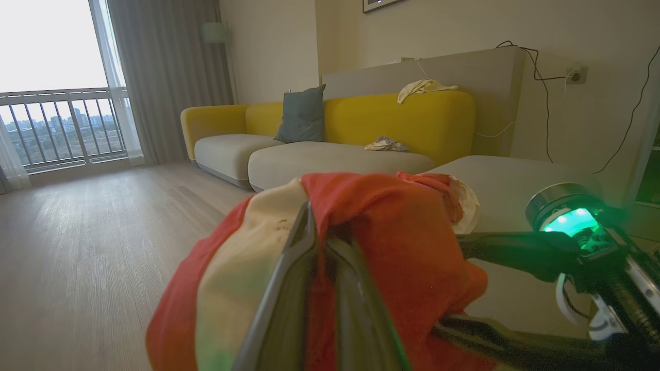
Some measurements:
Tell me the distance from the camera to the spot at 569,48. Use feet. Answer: ~3.9 feet
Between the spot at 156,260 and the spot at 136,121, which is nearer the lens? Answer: the spot at 156,260
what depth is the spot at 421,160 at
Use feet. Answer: ~4.0 feet
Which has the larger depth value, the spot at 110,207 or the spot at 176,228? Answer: the spot at 110,207
